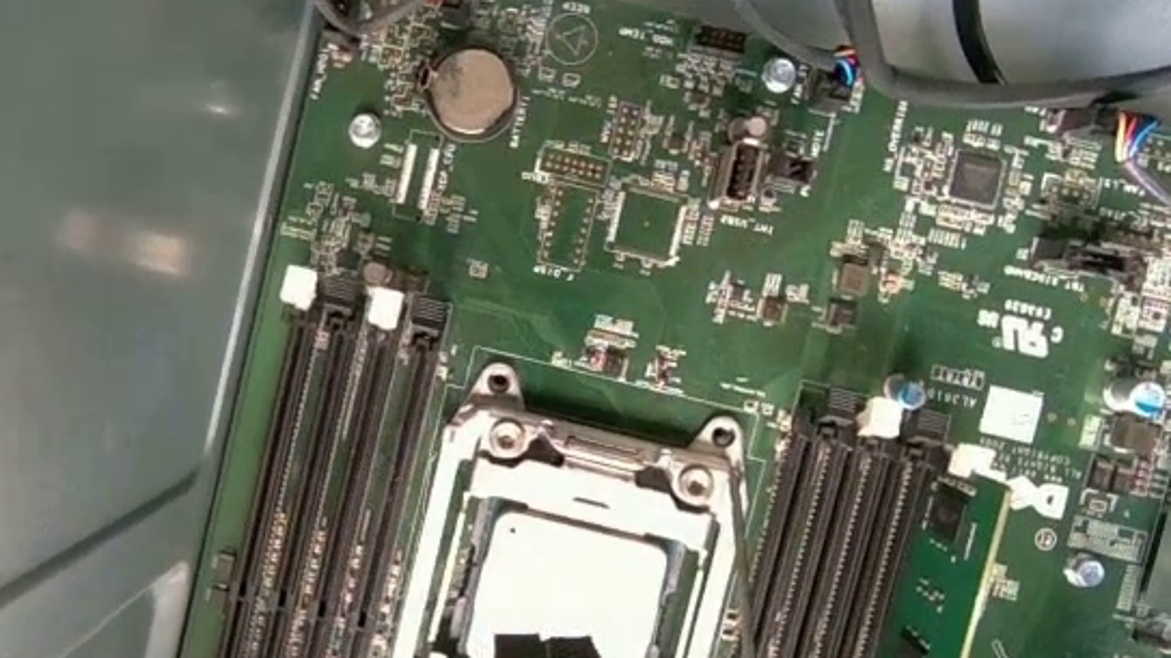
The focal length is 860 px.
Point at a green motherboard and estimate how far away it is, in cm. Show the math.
Pixel: (645, 221)
Edges: (242, 385), (1109, 401)
Span in pixels = √((1109 - 242)² + (401 - 385)²) = 867 px
Real span ≈ 21.2 cm
Depth = focal length × real span / span in pixels = 860 × 21.2 / 867 = 21.0 cm
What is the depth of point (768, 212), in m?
0.21
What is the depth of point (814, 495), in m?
0.20
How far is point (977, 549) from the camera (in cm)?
17.6
